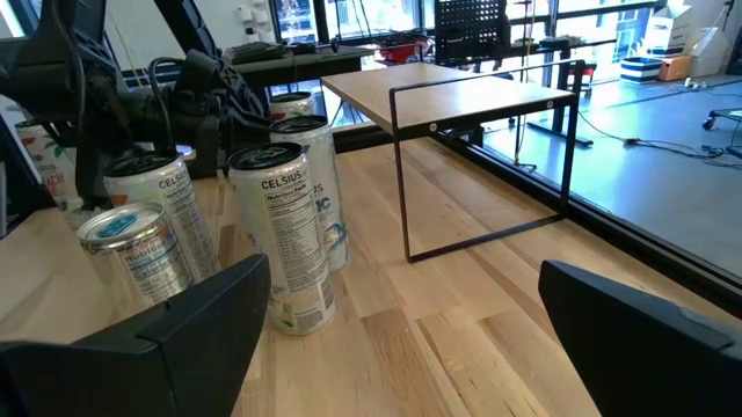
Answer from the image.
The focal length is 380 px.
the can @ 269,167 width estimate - 5.4 centimetres.
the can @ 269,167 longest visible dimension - 16.1 centimetres.
